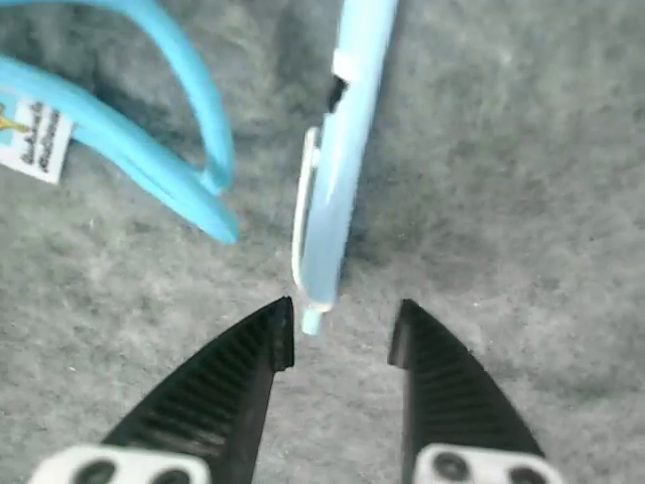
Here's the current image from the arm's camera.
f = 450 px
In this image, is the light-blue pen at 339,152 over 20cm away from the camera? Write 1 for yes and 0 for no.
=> 0
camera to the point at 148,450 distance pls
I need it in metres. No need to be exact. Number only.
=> 0.08
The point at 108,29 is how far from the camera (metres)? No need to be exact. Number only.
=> 0.10
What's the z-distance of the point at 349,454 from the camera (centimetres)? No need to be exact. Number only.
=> 17
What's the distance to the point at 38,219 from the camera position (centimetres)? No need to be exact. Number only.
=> 13
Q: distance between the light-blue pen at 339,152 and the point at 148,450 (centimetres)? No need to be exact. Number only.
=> 7
